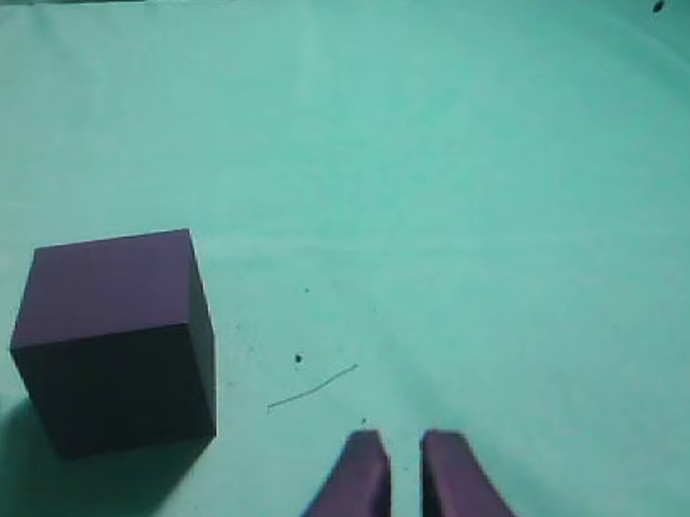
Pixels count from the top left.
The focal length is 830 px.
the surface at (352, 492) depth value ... 9.5 centimeters
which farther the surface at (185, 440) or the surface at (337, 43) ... The surface at (337, 43)
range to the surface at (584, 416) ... 30.3 centimeters
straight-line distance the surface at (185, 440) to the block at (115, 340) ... 5.4 centimeters
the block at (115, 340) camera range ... 27.8 centimeters
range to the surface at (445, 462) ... 10.2 centimeters
